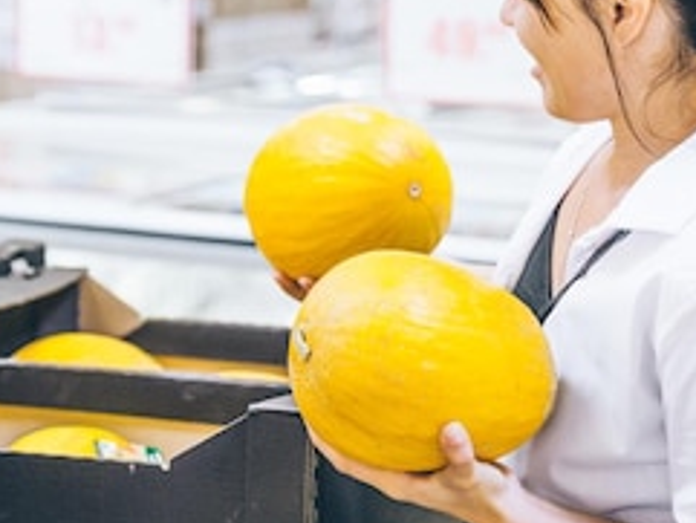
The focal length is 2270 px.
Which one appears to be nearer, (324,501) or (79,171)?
(324,501)

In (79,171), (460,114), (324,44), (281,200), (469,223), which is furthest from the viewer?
(324,44)

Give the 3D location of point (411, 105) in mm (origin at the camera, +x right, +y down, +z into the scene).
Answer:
(123, -301, 4379)

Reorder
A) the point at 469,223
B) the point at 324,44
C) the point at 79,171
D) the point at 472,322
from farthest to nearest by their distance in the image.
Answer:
1. the point at 324,44
2. the point at 79,171
3. the point at 469,223
4. the point at 472,322

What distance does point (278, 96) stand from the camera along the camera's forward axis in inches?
186

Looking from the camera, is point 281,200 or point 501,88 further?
point 501,88

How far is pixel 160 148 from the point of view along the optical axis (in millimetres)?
3988

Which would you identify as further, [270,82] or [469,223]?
[270,82]

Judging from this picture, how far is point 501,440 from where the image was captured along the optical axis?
1.49 meters

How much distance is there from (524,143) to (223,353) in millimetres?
1928

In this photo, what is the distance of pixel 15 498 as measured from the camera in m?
1.63

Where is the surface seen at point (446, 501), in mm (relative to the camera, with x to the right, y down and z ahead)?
(64, 156, 1495)

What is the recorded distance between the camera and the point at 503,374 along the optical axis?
1466 mm

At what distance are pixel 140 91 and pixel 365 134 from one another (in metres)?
3.02

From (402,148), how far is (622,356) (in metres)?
0.36

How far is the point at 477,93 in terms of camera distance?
4025 millimetres

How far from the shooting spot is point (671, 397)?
150 cm

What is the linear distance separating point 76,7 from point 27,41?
133 mm

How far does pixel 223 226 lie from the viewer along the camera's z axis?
10.3 feet

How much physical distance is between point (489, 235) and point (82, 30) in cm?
180

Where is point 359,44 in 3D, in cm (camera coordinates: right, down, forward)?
(3, -58, 608)

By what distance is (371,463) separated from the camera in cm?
148

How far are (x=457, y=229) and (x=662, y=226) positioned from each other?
1.49 m
